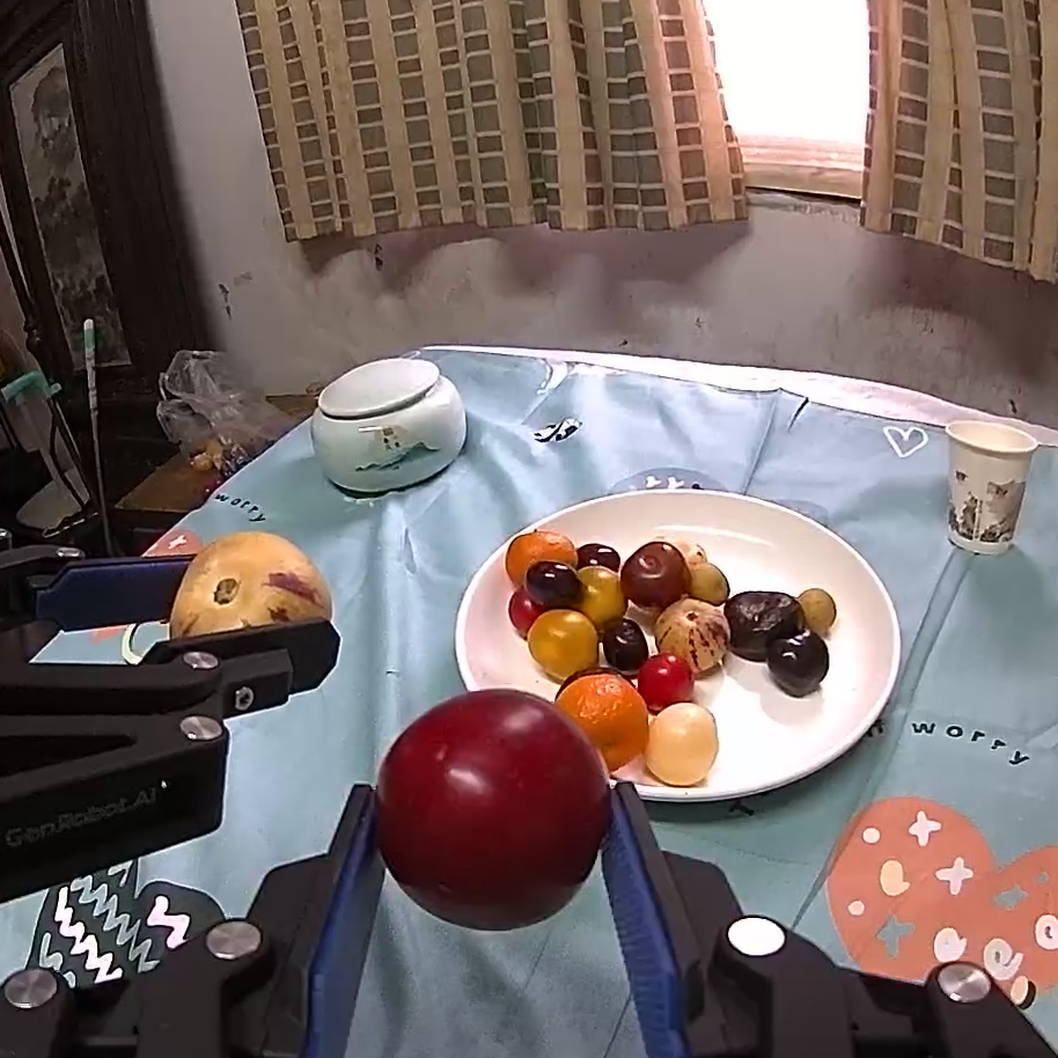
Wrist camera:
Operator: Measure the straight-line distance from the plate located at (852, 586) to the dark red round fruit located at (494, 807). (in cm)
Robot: Just about 37 centimetres.
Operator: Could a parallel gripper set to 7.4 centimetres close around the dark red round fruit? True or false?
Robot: True.
